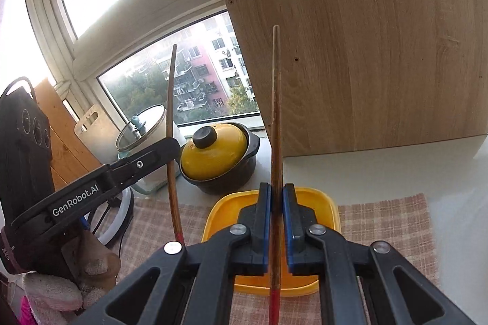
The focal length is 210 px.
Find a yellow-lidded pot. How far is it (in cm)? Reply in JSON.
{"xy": [215, 148], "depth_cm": 38.8}
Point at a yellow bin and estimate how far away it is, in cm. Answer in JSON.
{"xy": [224, 214], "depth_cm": 23.9}
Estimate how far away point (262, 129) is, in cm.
53.6
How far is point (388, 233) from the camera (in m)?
0.270
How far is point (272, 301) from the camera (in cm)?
10.0
